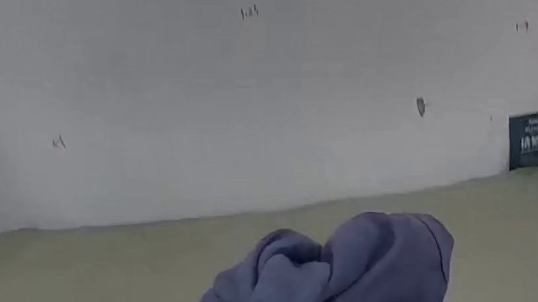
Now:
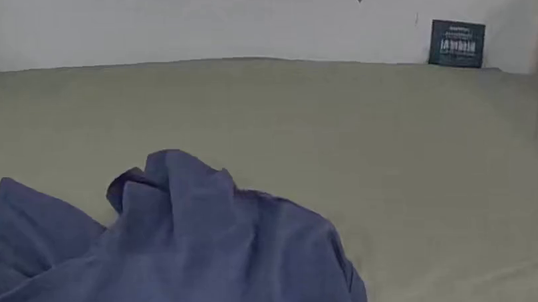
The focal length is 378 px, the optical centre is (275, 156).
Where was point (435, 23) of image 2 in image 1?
[513, 120]
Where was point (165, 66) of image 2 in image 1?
[210, 227]
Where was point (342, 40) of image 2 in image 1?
[408, 163]
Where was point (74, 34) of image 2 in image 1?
[105, 190]
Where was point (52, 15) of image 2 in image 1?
[77, 171]
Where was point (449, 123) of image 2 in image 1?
out of view
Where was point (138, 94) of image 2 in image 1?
[181, 291]
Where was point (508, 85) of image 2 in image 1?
out of view
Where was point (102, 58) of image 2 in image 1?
[140, 212]
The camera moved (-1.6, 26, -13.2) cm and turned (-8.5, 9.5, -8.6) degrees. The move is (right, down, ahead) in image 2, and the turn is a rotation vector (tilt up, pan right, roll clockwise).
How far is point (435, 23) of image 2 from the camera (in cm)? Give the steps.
Same point in image 1: (513, 120)
Lens distortion: too large to triangulate
Depth: about 102.1 cm
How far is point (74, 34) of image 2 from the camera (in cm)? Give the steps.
Same point in image 1: (105, 190)
Lens distortion: too large to triangulate
Depth: about 108.2 cm
